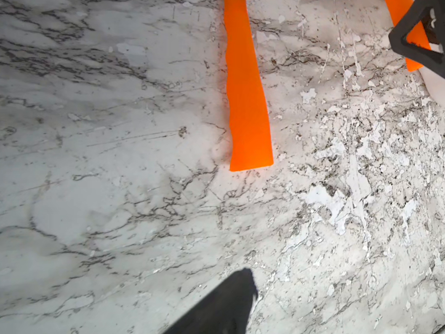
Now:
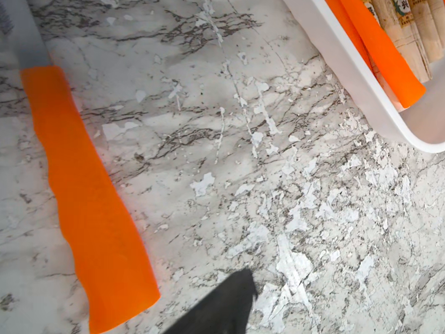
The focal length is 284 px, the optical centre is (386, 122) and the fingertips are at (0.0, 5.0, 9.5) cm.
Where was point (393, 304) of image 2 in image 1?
[426, 251]
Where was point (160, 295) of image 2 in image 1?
[273, 163]
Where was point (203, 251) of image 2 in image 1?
[301, 145]
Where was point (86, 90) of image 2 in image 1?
[252, 4]
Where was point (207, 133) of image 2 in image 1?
[316, 59]
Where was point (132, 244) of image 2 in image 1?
[263, 121]
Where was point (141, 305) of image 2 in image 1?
[262, 162]
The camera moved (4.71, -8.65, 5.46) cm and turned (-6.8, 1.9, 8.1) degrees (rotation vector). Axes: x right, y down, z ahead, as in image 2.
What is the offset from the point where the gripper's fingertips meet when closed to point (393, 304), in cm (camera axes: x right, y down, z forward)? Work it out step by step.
Same point in image 1: (426, 251)
Lens distortion: small
Without the rotation = (426, 251) rotated by (6.8, -1.9, -8.1) degrees = (430, 206)
Disparity in y = 206 - 304 = -98 px
Pixels from centre = 206 - 122 = 84 px
Depth = (focal length * move down - pixels from centre * move ahead) / disparity = (284 * (-8.65) - 84 * 5.46) / (-98) = (-2456.6 - 458.64) / (-98) = -2915.24 / (-98) = 29.7 cm
Right of the camera ≈ 0.6 cm
Down from the camera ≈ 17.8 cm
Offset = (right, down, depth) - fingertips = (0.6, 17.8, 29.7) - (0.0, 5.0, 9.5) = (0.6, 12.8, 20.2) cm
Between the fingers? no
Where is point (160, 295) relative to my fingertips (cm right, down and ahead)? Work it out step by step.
Same point in image 1: (273, 163)
Lens distortion: small
Without the rotation = (273, 163) rotated by (6.8, -1.9, -8.1) degrees = (268, 146)
Disparity in y = 146 - 295 = -149 px
Pixels from centre = 146 - 122 = 24 px
Depth = (focal length * move down - pixels from centre * move ahead) / disparity = (284 * (-8.65) - 24 * 5.46) / (-149) = (-2456.6 - 131.04) / (-149) = -2587.64 / (-149) = 17.4 cm
Right of the camera ≈ -14.0 cm
Down from the camera ≈ 10.0 cm
Offset = (right, down, depth) - fingertips = (-14.0, 10.0, 17.4) - (0.0, 5.0, 9.5) = (-14.0, 5.0, 7.9) cm
Between the fingers? no
